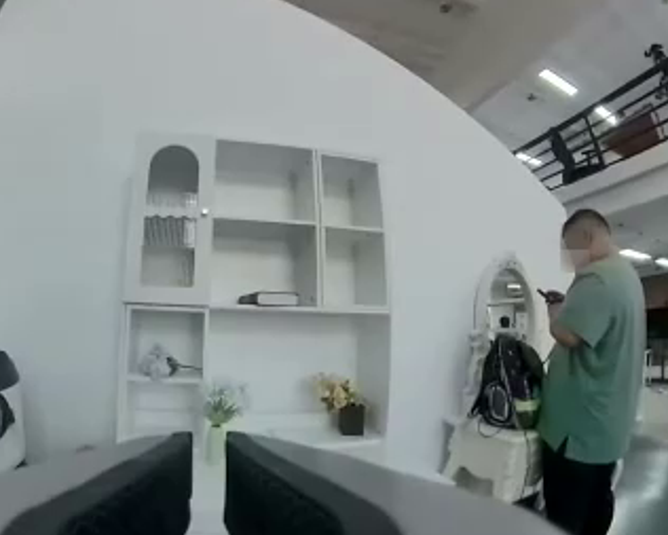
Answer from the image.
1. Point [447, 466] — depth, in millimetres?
1602 millimetres
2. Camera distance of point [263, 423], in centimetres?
124.9 centimetres
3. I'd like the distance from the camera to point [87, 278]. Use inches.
41.0 inches
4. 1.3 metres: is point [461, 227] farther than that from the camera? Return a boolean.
True
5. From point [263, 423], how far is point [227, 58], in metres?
1.851 metres
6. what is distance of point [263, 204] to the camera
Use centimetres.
143.3 centimetres
